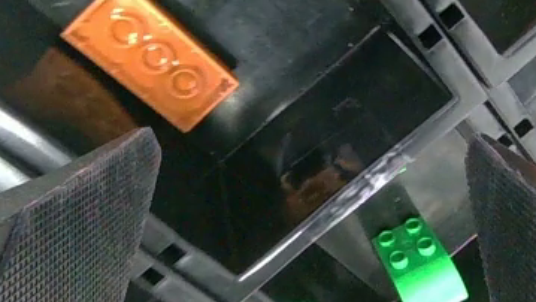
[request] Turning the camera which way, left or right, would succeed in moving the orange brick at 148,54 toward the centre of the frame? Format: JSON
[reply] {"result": "left"}
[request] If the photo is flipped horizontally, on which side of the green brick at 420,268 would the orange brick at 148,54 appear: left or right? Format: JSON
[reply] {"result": "right"}
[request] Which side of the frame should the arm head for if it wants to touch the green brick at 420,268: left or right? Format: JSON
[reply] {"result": "right"}
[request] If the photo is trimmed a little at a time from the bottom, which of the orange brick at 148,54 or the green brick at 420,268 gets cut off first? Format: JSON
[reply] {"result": "the green brick"}
